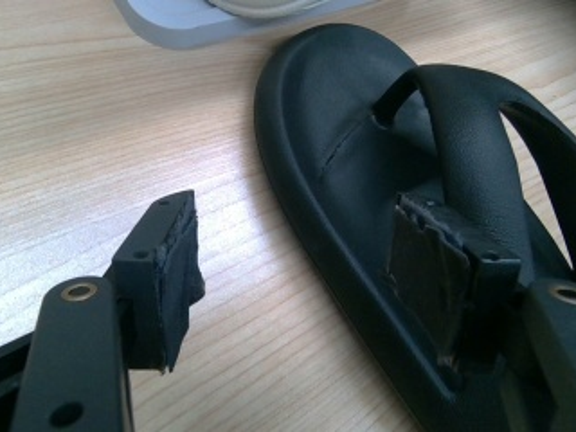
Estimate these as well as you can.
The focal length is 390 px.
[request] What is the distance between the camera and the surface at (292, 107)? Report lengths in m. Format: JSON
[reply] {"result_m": 0.170}
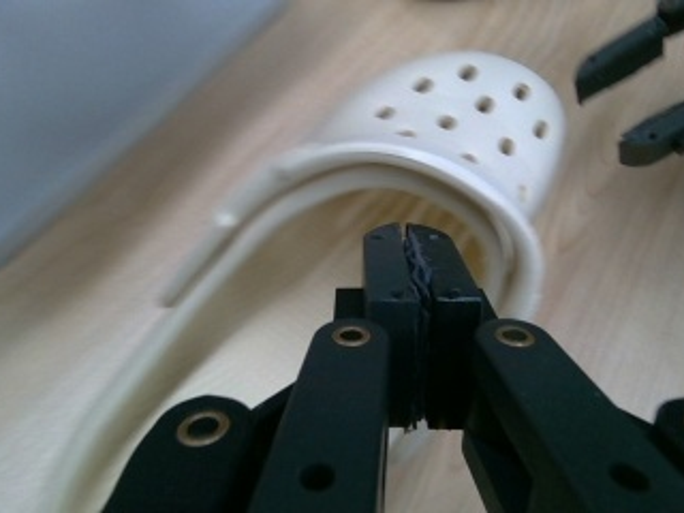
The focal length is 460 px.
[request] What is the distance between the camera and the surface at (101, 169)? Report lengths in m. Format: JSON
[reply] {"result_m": 0.212}
